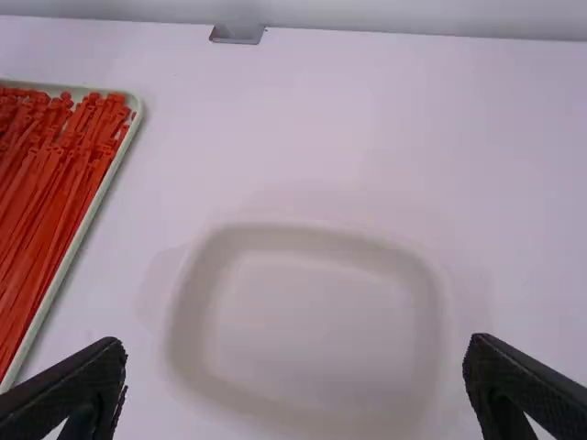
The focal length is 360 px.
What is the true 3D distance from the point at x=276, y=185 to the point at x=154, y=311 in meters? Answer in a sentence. The real-world distance between the point at x=276, y=185 and the point at x=154, y=311 is approximately 0.149 meters.
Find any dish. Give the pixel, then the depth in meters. x=303, y=316, 0.274 meters
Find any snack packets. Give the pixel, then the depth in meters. I don't see the snack packets anywhere in the frame.
